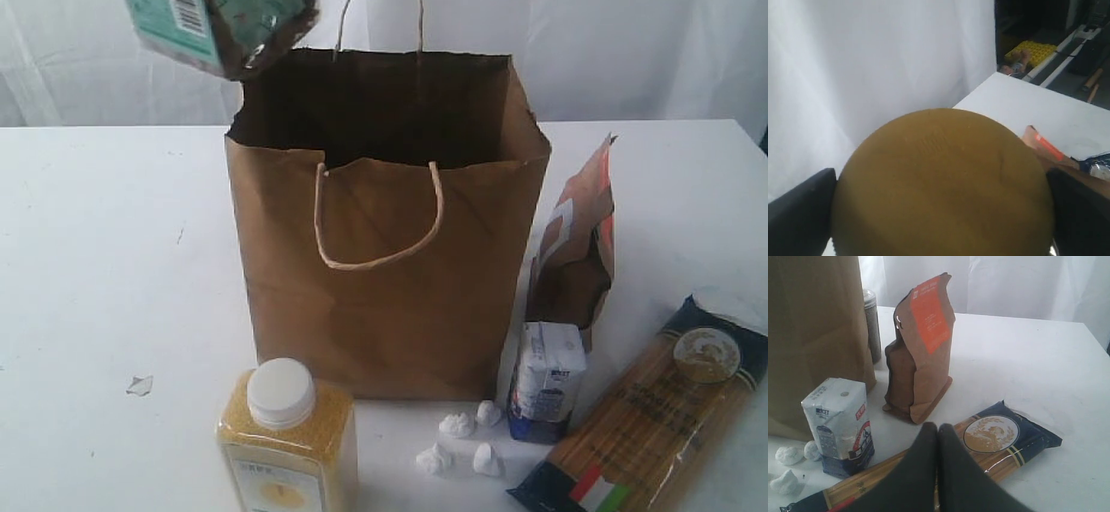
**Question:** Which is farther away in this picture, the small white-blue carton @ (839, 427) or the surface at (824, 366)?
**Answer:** The surface at (824, 366)

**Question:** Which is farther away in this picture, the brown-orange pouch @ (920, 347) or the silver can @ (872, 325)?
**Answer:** The silver can

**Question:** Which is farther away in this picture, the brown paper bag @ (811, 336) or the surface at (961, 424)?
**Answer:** The surface at (961, 424)

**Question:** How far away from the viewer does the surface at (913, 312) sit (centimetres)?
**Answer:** 29.9 centimetres

